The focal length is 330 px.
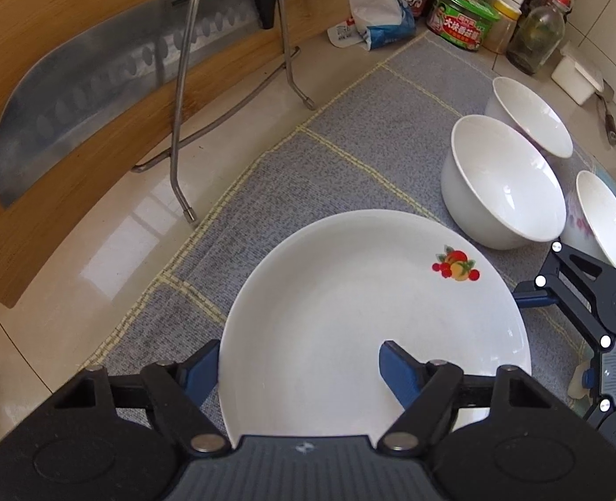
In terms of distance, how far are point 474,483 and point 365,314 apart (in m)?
0.131

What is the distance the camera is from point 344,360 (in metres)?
0.162

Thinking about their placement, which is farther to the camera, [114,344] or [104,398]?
[114,344]

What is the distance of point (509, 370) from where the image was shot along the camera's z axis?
3.38 inches

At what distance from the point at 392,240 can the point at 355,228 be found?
0.079 feet

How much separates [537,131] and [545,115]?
0.024 m

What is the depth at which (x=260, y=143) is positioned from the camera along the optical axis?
0.779 feet

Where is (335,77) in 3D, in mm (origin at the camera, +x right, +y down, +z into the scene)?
(27, -170, 290)

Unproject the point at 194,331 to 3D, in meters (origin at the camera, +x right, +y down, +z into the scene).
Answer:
(-0.063, 0.045, 0.172)

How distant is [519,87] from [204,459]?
408 millimetres

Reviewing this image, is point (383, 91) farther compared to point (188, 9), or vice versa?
point (383, 91)

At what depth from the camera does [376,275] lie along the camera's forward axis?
7.07 inches

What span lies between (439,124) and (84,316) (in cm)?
33.4

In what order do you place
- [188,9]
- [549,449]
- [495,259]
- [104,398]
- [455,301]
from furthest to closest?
[495,259] → [455,301] → [188,9] → [104,398] → [549,449]

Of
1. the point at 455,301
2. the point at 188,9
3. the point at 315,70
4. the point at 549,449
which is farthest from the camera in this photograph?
the point at 315,70

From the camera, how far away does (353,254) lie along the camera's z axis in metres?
0.173

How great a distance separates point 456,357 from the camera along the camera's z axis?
0.171 m

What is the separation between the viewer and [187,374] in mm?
99

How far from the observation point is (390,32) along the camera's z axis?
1.037ft

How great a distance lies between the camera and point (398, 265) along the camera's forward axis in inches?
7.23

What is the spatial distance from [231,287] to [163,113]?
10.5cm

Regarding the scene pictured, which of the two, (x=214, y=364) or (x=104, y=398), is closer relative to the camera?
(x=104, y=398)

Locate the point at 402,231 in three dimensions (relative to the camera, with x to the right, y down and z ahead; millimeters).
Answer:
(53, -11, 177)
